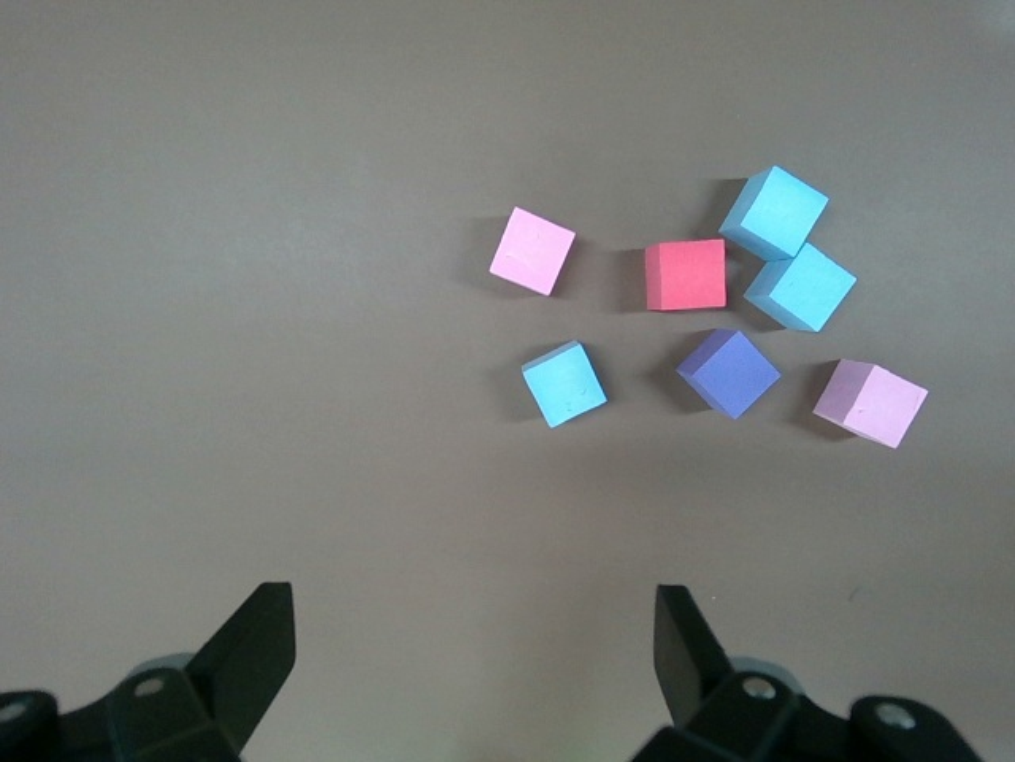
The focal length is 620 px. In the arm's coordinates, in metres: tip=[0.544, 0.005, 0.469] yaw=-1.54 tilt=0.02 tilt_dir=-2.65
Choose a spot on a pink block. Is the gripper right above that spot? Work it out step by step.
Pink block: at (533, 246)
Spot straight below the gripper: (498, 398)
Gap right in the image: about 0.036 m
Gap up in the image: about 0.147 m
Image right, in the arm's axes = (cos(yaw), sin(yaw)) = (cos(-1.54), sin(-1.54)) = (0.031, -1.000)
Image up, in the arm's axes = (-sin(yaw), cos(yaw)) = (1.000, 0.031)
Move = gap right * image right + gap up * image up = 0.036 * (0.031, -1.000) + 0.147 * (1.000, 0.031) = (0.148, -0.031) m
New position = tip + move = (0.544, 0.005) + (0.148, -0.031) = (0.692, -0.026) m
Length of the move = sqrt(0.148^2 + (-0.031)^2) = 0.151 m
Lined up (within 0.02 m)? 0.151 >= 0.02, so no
